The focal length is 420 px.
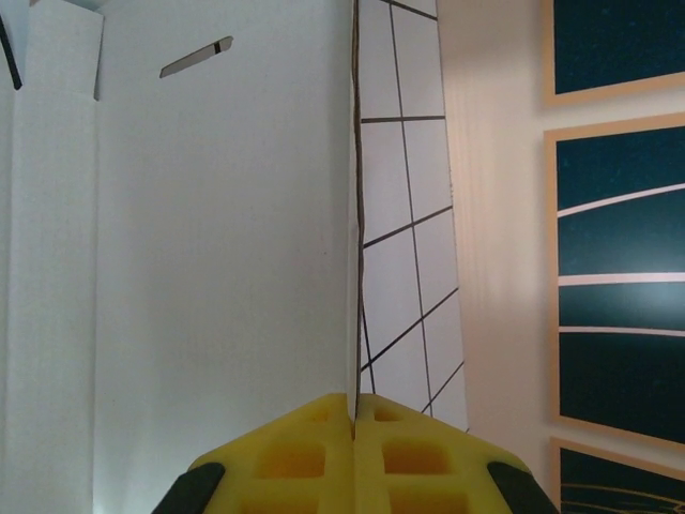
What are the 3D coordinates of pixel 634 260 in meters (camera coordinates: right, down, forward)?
(0.279, -0.001, 0.400)

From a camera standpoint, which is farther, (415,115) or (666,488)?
(666,488)

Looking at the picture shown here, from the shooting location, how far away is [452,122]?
0.46 m

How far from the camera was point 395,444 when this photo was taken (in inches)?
2.75

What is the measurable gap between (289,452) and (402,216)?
13.55 inches

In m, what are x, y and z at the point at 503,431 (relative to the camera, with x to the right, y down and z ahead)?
(0.205, 0.215, 0.532)

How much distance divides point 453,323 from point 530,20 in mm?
324

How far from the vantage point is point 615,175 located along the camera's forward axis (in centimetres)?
39.0

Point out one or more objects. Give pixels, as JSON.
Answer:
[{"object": "white panel", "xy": [215, 237]}]

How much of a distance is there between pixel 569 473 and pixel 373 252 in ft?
1.25

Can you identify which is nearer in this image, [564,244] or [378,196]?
[378,196]

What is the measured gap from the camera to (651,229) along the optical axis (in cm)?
38.5

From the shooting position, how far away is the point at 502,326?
495mm

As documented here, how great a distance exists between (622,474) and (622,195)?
30.8 cm

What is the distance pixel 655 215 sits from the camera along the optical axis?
38.0 cm

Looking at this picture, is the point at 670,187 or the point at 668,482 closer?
the point at 670,187

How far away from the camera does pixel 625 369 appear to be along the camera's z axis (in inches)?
16.95

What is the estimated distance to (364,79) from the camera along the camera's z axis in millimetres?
342
